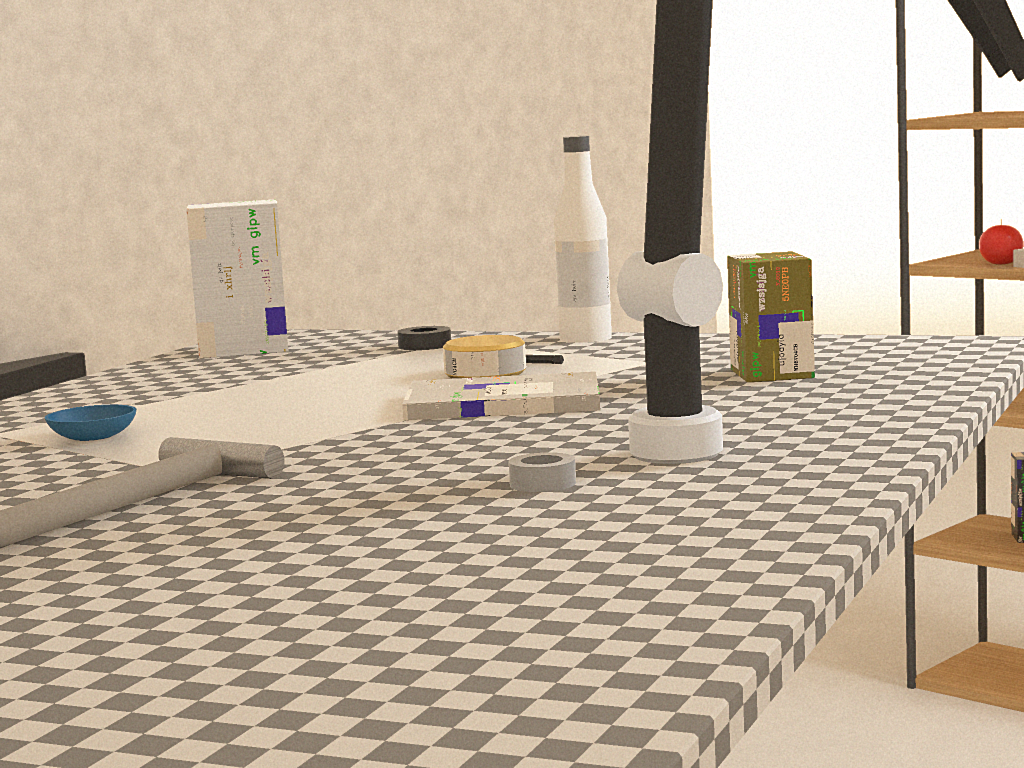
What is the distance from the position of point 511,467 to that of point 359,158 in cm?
450.4

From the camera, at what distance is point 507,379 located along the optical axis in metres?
1.75

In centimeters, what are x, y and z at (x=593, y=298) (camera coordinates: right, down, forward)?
(9.2, -9.7, 205.2)

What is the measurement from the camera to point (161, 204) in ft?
17.20

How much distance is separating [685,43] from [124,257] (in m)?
3.97

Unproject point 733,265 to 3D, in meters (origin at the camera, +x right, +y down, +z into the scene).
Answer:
(0.217, -0.116, 1.777)

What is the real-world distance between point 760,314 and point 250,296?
646 millimetres

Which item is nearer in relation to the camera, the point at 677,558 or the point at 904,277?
the point at 677,558

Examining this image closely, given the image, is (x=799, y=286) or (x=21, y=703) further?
(x=799, y=286)

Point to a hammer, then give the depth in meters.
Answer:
(141, 484), 1.376 meters

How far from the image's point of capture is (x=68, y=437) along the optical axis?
64.44 inches

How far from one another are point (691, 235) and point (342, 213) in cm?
440.4

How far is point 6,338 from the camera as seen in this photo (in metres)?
4.91

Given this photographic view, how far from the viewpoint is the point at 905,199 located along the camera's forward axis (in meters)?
3.04

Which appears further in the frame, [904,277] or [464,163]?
[464,163]

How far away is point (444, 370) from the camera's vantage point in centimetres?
187.6

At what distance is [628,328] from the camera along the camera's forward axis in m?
6.81

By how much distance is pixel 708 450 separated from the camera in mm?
1423
